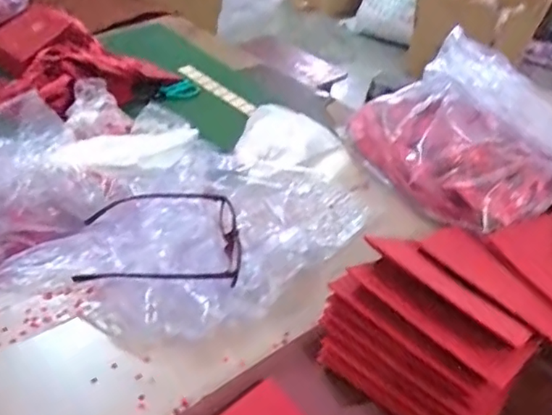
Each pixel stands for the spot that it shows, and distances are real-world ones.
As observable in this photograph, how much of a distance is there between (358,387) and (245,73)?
1.04 m

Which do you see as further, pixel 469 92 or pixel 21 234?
pixel 469 92

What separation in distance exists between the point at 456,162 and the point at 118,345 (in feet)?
1.34

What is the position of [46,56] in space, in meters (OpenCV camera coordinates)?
(-0.481, -0.315, 1.188)

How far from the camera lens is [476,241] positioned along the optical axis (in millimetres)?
590

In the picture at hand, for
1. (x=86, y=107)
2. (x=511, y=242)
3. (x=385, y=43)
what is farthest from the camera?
(x=385, y=43)

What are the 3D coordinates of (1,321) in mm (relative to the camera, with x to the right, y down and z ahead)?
(-237, 98, 487)

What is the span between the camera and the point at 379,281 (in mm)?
472

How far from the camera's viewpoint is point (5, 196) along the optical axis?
0.63 metres

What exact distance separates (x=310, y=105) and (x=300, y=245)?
2.950 ft

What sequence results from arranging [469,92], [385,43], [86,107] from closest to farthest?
1. [469,92]
2. [86,107]
3. [385,43]

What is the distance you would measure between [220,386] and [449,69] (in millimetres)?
559

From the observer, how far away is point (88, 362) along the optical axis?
0.46m

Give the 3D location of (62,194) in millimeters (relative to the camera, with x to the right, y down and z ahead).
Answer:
(-243, -15, 646)

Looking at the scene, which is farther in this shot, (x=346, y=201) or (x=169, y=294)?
(x=346, y=201)

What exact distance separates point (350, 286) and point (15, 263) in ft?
1.02

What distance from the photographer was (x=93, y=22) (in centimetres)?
213.3

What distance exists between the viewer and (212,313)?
49.3 centimetres

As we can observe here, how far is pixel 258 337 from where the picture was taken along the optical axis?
19.57 inches

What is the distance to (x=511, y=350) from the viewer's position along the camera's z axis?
436 mm

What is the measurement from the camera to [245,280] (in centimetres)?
53.4

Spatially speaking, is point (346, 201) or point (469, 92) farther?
point (469, 92)

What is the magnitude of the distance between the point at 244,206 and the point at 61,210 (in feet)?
0.69
